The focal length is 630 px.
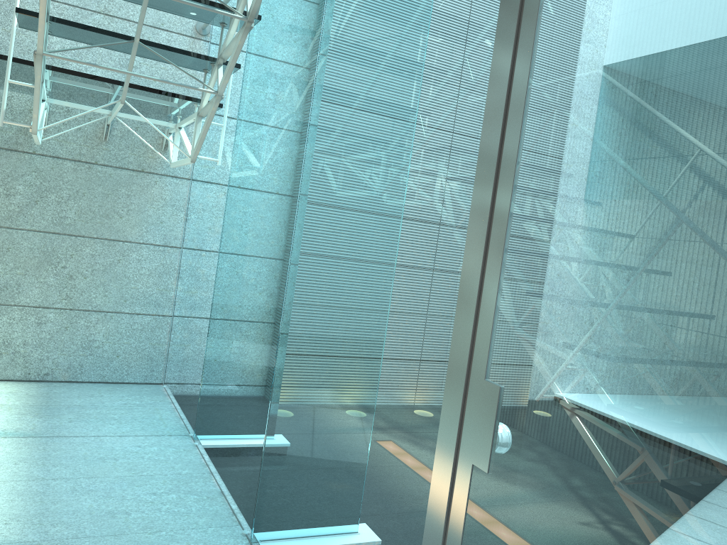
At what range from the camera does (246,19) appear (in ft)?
7.02

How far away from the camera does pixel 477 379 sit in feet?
3.49

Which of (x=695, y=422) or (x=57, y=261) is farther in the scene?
(x=57, y=261)

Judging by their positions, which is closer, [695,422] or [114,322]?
[695,422]

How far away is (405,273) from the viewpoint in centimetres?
133

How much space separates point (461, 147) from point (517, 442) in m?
0.55

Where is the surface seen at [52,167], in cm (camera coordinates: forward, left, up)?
(335, 165, 44)

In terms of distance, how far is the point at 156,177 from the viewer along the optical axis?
3585 mm

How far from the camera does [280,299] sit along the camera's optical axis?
202 cm

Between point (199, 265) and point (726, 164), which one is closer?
point (726, 164)

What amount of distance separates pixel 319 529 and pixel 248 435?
65 cm

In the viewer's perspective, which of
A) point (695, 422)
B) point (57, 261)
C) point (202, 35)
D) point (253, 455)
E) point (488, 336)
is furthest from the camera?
point (202, 35)

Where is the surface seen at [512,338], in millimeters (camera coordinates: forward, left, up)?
(1002, -237, -140)

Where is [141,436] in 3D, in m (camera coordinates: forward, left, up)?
(2.80, 0.99, -0.83)

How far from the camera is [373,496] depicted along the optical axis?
4.41 feet

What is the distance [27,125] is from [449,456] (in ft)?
7.28

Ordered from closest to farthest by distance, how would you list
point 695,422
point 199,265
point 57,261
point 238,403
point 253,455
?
point 695,422 < point 253,455 < point 238,403 < point 199,265 < point 57,261

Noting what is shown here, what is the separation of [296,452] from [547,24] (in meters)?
1.28

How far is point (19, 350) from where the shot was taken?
3350 millimetres

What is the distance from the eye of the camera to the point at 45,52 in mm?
2172

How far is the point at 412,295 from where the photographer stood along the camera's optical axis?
51.1 inches

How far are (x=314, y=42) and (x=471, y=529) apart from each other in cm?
153

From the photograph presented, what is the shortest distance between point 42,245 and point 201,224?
898 mm
